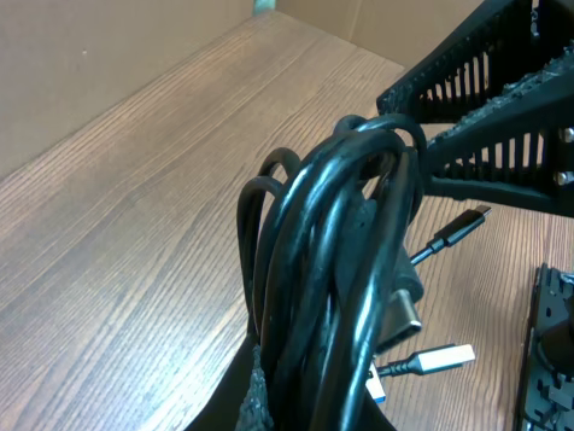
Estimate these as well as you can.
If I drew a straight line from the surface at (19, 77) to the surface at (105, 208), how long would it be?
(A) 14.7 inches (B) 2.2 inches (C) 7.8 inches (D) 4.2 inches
(C) 7.8 inches
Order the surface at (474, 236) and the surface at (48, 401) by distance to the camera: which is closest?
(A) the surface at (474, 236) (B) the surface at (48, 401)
(B) the surface at (48, 401)
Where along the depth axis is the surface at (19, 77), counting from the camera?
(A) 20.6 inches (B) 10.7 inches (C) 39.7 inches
(A) 20.6 inches
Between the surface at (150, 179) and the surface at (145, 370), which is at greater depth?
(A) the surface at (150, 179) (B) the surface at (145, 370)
(A) the surface at (150, 179)
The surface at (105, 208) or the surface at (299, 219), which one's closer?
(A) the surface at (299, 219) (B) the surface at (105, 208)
(A) the surface at (299, 219)
